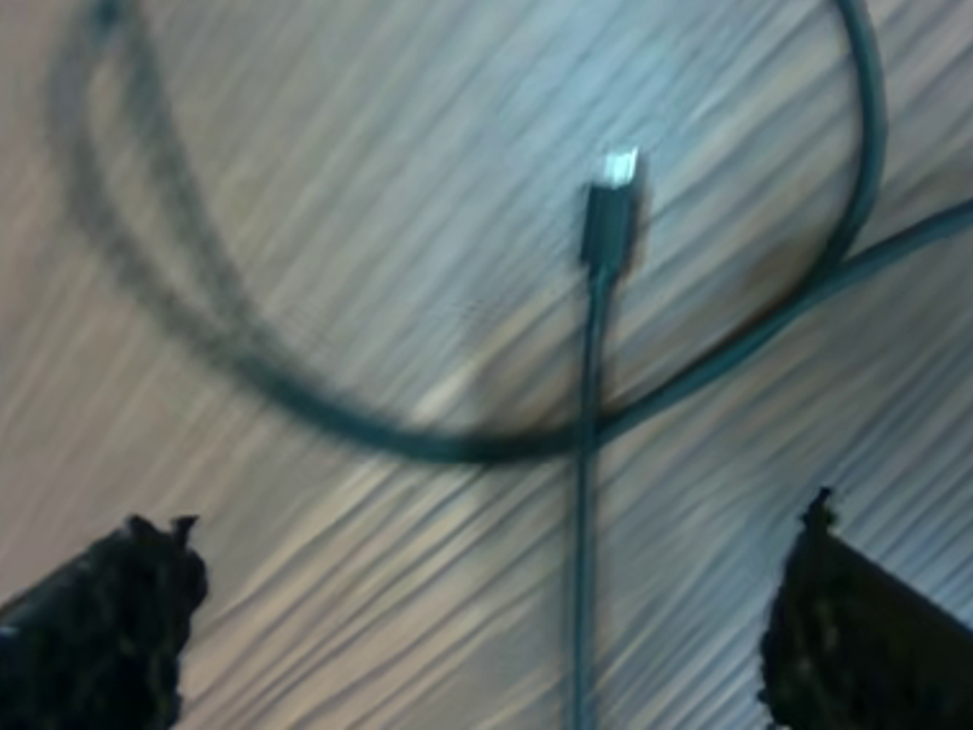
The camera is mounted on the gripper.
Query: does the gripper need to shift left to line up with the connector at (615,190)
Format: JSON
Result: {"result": false}
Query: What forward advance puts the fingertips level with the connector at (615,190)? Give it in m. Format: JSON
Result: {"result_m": 0.10}
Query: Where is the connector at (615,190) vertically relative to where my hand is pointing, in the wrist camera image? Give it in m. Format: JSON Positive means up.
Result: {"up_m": 0.01}
